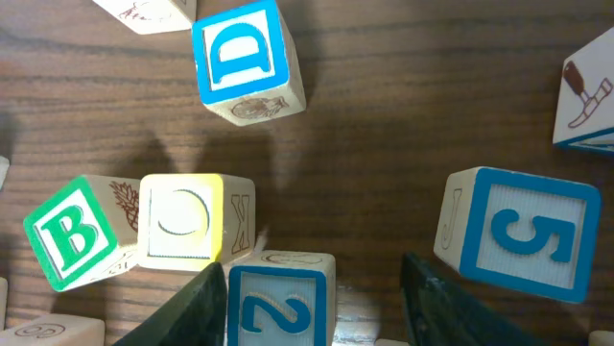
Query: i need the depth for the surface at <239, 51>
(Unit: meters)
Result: 0.10 m.
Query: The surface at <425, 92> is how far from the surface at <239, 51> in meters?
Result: 0.07 m.
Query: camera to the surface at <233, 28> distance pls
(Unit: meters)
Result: 0.10 m.
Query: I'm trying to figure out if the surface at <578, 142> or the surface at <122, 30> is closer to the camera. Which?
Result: The surface at <578, 142>.
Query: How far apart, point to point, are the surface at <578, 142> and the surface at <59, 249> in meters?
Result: 0.17 m.
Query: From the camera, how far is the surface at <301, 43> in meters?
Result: 0.13 m.
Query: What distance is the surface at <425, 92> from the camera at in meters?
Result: 0.12 m.
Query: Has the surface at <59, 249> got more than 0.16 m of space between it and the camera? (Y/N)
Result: N.
